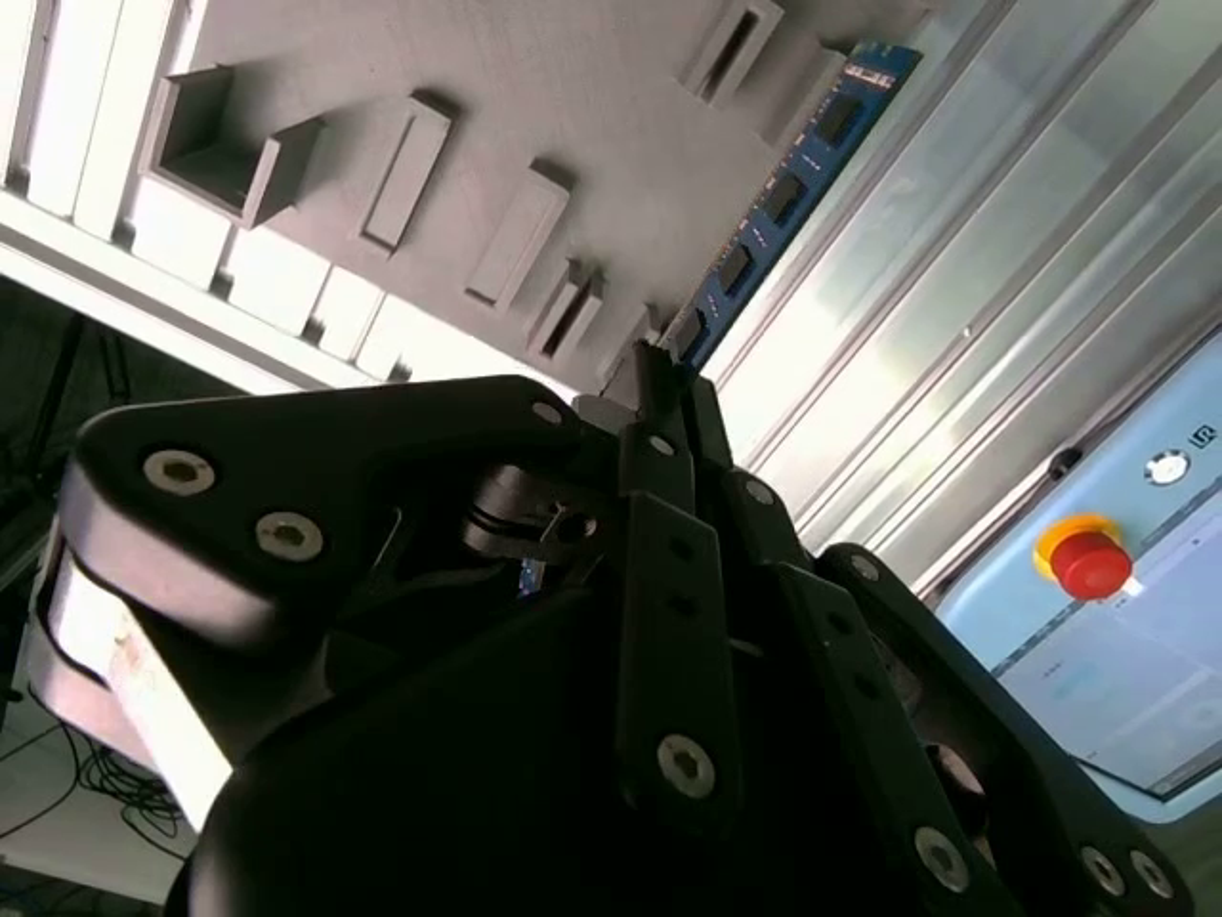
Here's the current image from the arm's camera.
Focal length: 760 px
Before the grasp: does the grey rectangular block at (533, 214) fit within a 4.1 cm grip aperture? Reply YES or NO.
YES
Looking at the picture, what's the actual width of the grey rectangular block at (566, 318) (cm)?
1.9 cm
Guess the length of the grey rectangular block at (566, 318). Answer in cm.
3.8 cm or so.
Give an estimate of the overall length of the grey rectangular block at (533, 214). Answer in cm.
5.3 cm end to end.
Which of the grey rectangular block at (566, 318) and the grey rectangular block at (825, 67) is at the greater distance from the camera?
Farther: the grey rectangular block at (566, 318)
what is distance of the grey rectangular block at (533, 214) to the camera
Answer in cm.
27.6 cm from the camera.
